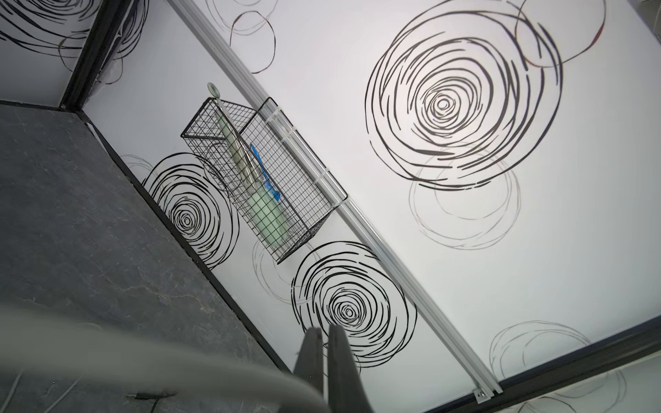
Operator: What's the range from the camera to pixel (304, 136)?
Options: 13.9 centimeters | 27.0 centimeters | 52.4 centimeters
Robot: 52.4 centimeters
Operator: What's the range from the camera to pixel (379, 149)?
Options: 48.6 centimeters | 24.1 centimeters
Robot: 48.6 centimeters
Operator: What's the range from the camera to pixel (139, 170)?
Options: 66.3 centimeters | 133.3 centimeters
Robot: 66.3 centimeters
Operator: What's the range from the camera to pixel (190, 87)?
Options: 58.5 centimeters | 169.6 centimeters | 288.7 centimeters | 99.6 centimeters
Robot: 58.5 centimeters
